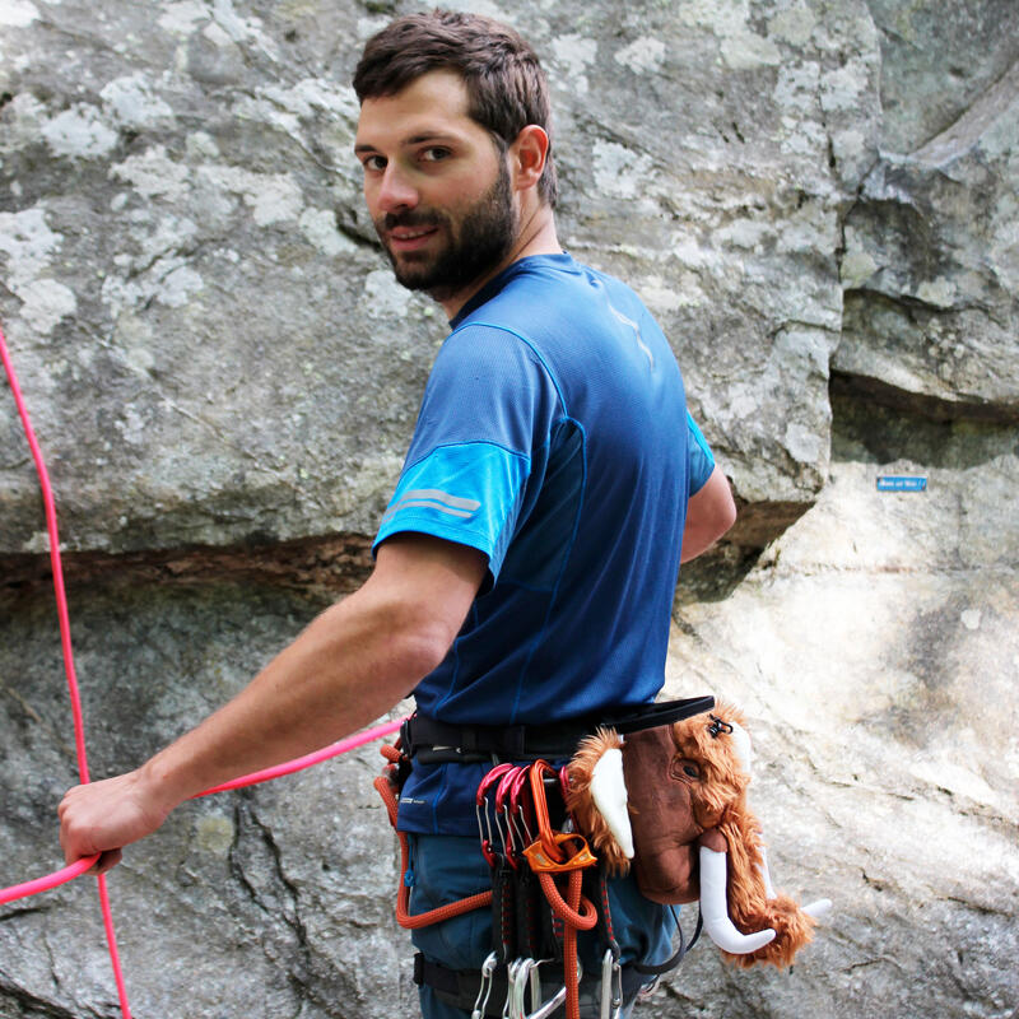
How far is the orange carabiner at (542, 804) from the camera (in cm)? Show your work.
Endpoints: (541, 759), (550, 858)
Real size ≈ 12.6 cm
Size in the image = √((550 - 541)² + (858 - 759)²) = 99 px
Focal length ≈ 1050 px
Depth = focal length × real size / size in the image = 1050 × 12.6 / 99 = 133.6 cm
